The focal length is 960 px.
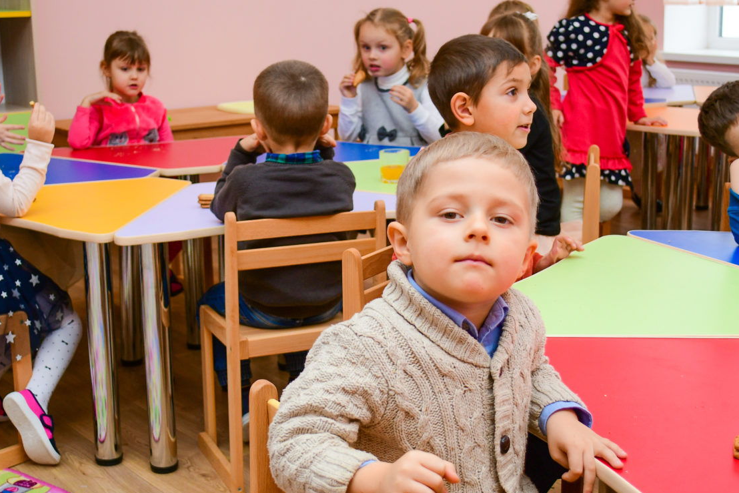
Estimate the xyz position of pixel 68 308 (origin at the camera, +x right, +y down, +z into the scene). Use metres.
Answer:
(-0.82, 0.17, 2.63)

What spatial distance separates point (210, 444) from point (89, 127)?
5.19ft

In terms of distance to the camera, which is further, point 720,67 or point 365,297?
point 720,67

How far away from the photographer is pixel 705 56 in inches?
240

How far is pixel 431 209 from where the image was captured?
1113 mm

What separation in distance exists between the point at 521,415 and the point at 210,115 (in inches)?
140

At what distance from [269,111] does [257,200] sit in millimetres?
222

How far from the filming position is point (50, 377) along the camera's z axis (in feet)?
8.11

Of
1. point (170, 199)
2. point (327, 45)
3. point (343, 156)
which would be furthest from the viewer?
point (327, 45)

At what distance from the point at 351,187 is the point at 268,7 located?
3031 millimetres

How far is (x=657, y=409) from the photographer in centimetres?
119

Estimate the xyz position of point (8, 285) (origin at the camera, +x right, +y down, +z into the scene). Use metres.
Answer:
(-0.91, 0.10, 2.43)

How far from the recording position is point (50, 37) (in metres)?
4.48

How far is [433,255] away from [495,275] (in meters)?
0.07

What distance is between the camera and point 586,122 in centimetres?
369

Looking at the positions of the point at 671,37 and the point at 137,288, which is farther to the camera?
the point at 671,37

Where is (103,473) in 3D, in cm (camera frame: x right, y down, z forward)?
(-66, 56, 236)

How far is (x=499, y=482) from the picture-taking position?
1.12m

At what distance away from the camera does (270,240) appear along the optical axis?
7.64 feet

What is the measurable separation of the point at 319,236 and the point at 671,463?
1433 mm

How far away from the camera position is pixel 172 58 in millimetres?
4856

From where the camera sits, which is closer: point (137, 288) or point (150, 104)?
point (137, 288)

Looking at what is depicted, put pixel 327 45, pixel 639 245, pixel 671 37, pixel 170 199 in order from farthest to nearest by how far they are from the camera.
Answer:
pixel 671 37 > pixel 327 45 > pixel 170 199 > pixel 639 245
